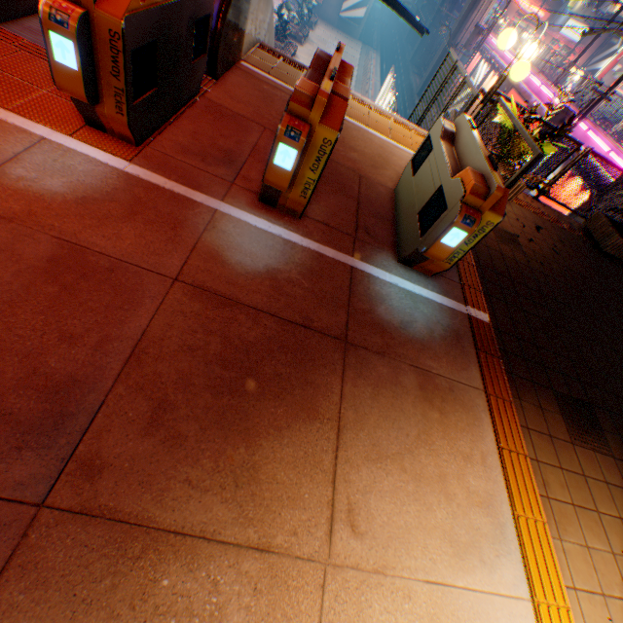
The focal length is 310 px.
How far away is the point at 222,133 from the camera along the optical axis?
383 centimetres

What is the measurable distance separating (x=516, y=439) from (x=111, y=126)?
4.72 meters

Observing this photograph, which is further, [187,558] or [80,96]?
[80,96]

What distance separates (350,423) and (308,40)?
1524 inches

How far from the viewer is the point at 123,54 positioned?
7.83 feet

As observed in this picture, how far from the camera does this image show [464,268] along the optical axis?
4.23m

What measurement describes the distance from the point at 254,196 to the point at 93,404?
8.15 ft

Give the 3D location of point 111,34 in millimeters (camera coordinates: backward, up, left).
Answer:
(-2305, 2049, 1480)

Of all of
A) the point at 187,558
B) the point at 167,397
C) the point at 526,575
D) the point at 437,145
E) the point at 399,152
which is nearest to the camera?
the point at 187,558

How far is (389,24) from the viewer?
6291 cm

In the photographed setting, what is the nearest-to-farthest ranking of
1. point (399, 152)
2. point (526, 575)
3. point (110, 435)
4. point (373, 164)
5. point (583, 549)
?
point (110, 435) → point (526, 575) → point (583, 549) → point (373, 164) → point (399, 152)

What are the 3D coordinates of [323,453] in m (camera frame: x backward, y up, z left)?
(-2.12, -0.96, -0.08)

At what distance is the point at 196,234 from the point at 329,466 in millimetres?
2183

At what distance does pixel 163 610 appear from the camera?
1.43 m

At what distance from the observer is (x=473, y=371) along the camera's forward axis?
3160 millimetres

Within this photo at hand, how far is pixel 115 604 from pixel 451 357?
3.00 m

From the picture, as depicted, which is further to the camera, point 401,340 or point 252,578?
point 401,340

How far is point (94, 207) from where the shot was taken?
252cm

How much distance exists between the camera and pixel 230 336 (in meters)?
2.34

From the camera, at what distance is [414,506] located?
2.15 meters

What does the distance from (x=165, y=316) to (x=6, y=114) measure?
7.95 feet

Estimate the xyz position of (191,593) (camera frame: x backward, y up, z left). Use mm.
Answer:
(-1498, -1355, 578)

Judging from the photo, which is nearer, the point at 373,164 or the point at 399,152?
the point at 373,164
